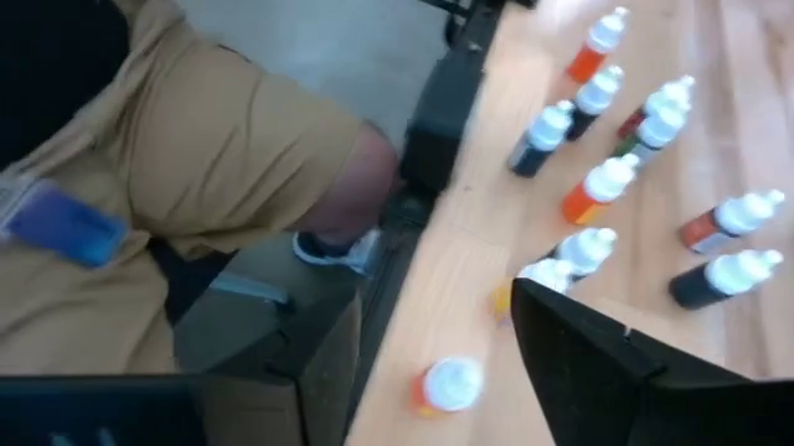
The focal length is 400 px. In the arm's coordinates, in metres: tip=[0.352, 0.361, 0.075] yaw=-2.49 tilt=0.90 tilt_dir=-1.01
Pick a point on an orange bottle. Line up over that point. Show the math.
Orange bottle: pixel (449, 384)
Spot straight below the gripper: (404, 354)
Offset right in the image ≈ 0.011 m
Offset up in the image ≈ -0.017 m
Image right, in the arm's axes = (cos(yaw), sin(yaw)) = (cos(-2.49), sin(-2.49)) = (-0.795, -0.606)
Image up, in the arm's axes = (-sin(yaw), cos(yaw)) = (0.606, -0.795)
Move = offset right × image right + offset up × image up = 0.011 × (-0.795, -0.606) + (-0.017) × (0.606, -0.795) = (-0.019, 0.007) m
Goal = tip + move = (0.352, 0.361) + (-0.019, 0.007) = (0.333, 0.368) m
Distance to move = √((-0.019)² + 0.007²) = 0.02025 m
Lined up before moving (within 0.02 m)? 0.02025 ≥ 0.02, so no
